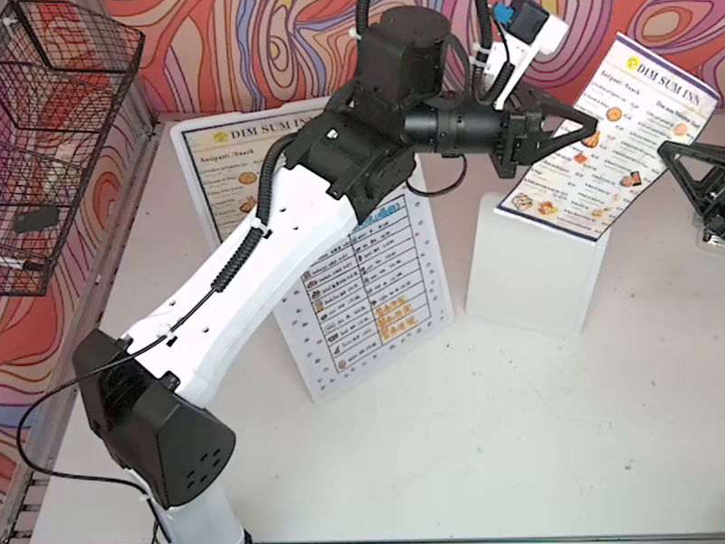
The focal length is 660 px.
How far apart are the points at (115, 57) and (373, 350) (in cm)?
52.9
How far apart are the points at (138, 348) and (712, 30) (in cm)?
103.4
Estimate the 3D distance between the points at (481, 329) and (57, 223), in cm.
55.9
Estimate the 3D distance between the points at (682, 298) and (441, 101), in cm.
60.9
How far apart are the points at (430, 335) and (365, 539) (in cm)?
26.6
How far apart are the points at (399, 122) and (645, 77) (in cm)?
24.4
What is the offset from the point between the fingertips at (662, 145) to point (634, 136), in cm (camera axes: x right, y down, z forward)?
-3.4, -0.8, -1.9
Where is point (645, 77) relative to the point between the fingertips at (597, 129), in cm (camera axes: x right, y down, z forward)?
4.4, -4.9, 0.0
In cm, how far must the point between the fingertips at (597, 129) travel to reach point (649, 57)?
8.1
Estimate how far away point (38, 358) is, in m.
0.952
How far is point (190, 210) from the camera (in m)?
0.874
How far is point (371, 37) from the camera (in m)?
0.509
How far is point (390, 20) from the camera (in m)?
0.524
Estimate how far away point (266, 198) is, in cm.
48.8
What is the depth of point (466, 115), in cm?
57.1
